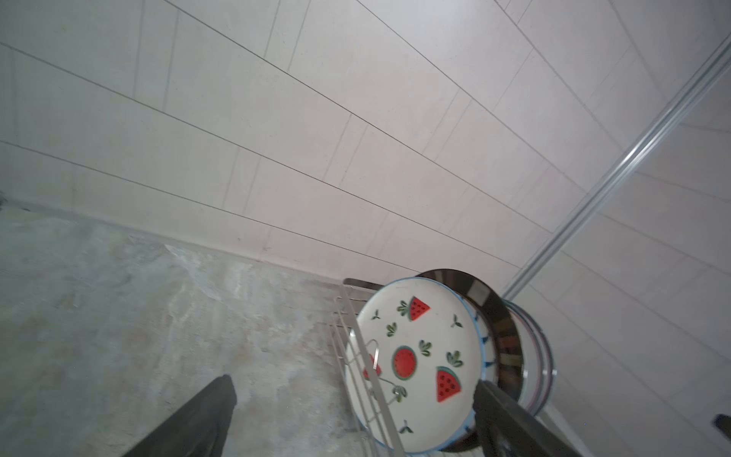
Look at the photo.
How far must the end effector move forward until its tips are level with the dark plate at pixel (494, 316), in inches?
Around 7.6 inches forward.
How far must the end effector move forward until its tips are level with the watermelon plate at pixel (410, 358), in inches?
Around 7.4 inches forward.
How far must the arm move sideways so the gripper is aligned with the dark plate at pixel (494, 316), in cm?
Approximately 18.8 centimeters to the right.
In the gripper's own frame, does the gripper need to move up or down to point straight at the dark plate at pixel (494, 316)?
In gripper coordinates, the vertical direction toward the dark plate at pixel (494, 316) is down.
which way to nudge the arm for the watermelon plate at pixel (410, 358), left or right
It's right for the watermelon plate at pixel (410, 358).
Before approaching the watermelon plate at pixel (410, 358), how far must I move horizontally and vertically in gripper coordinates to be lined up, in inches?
It's 3.3 inches to the right and 8.1 inches down in the gripper's frame.
